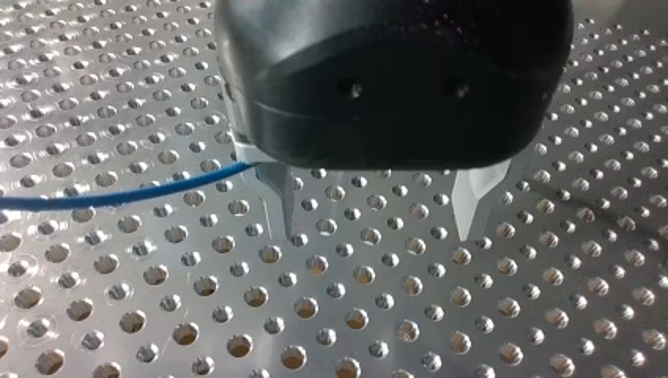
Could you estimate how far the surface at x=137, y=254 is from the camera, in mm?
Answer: It's about 196 millimetres away.
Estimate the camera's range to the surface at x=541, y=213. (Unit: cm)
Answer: Its depth is about 23.0 centimetres.
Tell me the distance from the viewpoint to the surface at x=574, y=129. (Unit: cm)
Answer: It's about 27.1 centimetres away.
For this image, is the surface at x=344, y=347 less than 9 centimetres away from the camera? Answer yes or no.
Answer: No
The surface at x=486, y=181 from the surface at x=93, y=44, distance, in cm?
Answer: 23.7 centimetres
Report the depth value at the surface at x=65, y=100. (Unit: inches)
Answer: About 9.5 inches.
